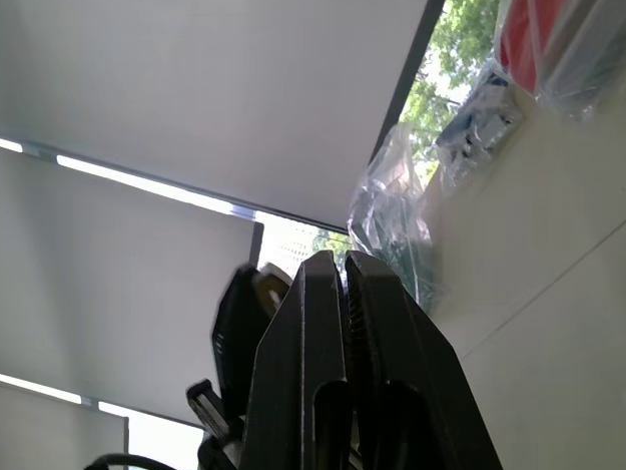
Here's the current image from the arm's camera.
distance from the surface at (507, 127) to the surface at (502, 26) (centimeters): 10
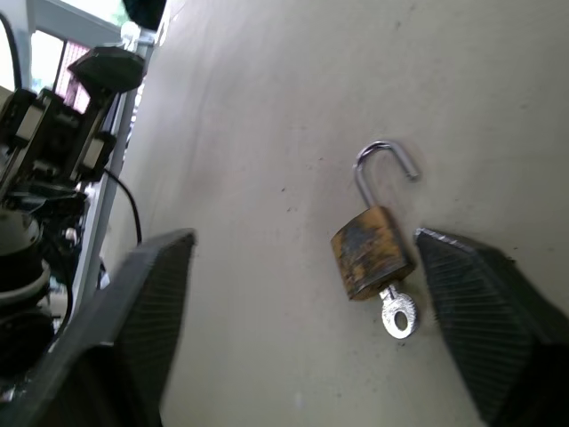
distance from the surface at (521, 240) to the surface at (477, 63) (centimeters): 5
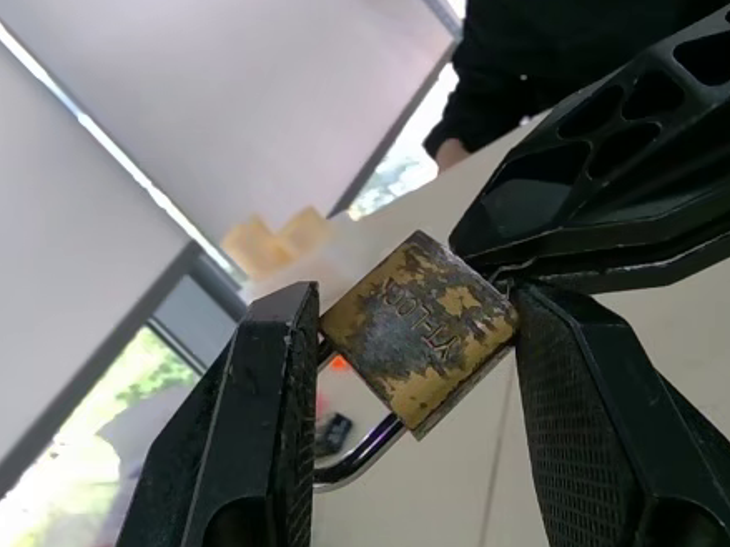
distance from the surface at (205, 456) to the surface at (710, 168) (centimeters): 7
